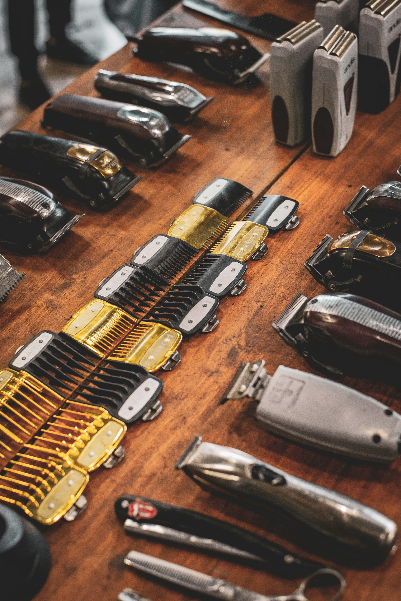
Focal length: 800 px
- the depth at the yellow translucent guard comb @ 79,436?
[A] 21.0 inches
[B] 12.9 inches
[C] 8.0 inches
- [A]
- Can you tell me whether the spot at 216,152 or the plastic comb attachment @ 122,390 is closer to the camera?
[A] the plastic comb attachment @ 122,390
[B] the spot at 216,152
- [A]
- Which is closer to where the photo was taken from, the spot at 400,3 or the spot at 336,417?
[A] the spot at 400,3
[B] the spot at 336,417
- [B]
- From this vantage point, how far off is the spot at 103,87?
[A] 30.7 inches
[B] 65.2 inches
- [A]
